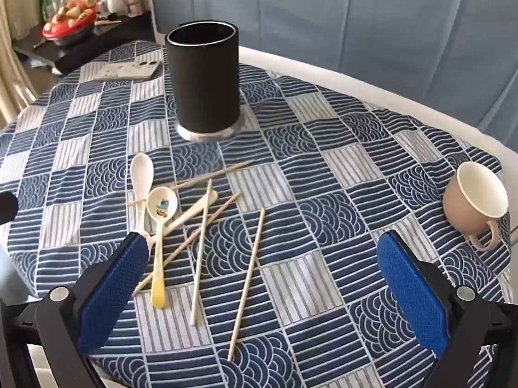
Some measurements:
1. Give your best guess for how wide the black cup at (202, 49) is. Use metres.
I'd put it at 0.10 metres.
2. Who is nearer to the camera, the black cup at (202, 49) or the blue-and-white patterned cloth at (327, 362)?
The closer one is the blue-and-white patterned cloth.
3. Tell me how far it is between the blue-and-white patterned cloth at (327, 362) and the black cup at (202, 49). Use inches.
Best guess: 15 inches.
